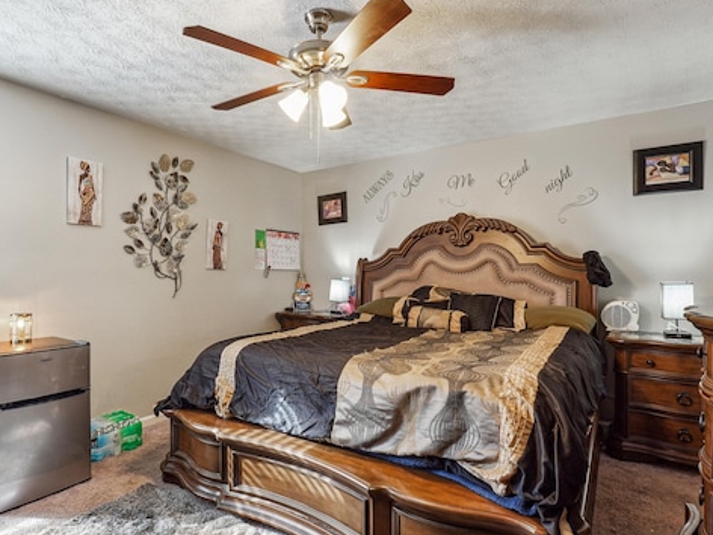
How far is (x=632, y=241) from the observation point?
3.48 m

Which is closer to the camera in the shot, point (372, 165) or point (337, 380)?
point (337, 380)

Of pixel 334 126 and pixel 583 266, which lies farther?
pixel 583 266

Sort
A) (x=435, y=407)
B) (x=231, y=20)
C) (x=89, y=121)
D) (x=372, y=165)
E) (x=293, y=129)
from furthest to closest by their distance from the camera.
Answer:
(x=372, y=165)
(x=293, y=129)
(x=89, y=121)
(x=231, y=20)
(x=435, y=407)

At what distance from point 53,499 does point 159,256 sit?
188cm

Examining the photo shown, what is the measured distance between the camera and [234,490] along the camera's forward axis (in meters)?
2.06

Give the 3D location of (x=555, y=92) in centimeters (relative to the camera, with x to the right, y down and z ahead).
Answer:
(136, -120, 307)

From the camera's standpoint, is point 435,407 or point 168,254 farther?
point 168,254

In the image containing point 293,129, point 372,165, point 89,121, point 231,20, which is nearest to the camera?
point 231,20

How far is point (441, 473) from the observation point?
169 centimetres

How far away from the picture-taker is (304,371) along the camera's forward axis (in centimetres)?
203

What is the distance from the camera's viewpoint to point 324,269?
493 cm

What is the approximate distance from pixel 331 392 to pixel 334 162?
330 centimetres

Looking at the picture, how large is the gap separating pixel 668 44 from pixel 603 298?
72.0 inches

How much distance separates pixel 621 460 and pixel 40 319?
4.03m

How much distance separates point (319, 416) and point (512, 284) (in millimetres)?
2432

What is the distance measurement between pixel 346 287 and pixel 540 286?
5.99ft

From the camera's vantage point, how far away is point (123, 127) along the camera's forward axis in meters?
3.20

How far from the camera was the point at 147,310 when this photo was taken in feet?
10.9

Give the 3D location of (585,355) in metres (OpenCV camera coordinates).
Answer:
(1.29, 0.51, 2.48)

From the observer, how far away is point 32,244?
2.63 meters

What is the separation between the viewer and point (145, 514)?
202 cm

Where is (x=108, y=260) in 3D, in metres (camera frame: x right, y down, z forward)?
(-1.91, -0.05, 3.07)
